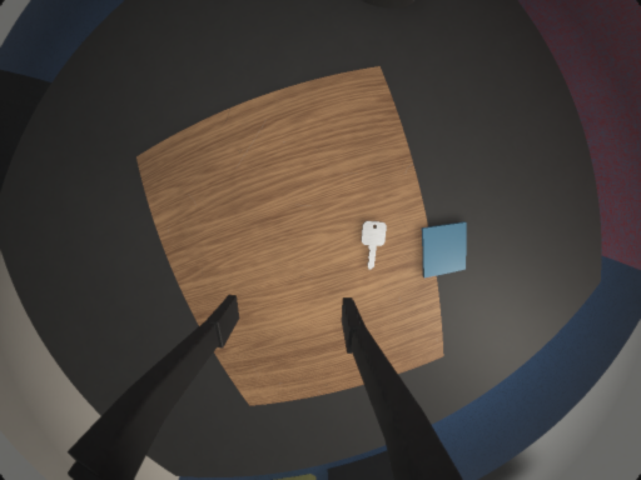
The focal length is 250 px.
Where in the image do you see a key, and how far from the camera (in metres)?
[373, 238], 0.224 metres

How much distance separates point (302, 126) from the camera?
204 millimetres

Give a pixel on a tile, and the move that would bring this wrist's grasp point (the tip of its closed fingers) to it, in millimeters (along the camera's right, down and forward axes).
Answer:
[443,249], offset (143, -30, 91)

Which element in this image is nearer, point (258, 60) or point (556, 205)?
point (258, 60)

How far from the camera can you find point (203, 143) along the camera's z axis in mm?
203

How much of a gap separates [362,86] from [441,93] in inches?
3.30

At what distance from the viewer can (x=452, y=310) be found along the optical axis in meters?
0.25

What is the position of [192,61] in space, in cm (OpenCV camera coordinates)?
(-13.3, -18.4, 18.4)

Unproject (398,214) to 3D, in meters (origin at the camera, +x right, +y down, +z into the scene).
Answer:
(0.073, -0.024, 0.223)

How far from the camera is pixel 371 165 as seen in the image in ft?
0.70

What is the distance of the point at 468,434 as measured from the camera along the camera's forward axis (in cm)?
142.0

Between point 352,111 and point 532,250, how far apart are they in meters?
0.28

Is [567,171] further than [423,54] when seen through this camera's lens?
Yes

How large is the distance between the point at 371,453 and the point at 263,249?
6.755 feet

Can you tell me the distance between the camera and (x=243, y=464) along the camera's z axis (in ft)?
1.06

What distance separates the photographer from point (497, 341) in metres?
0.27

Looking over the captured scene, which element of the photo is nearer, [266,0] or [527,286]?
[266,0]

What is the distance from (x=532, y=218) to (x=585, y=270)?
0.22m

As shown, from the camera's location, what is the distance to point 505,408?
137.3 centimetres
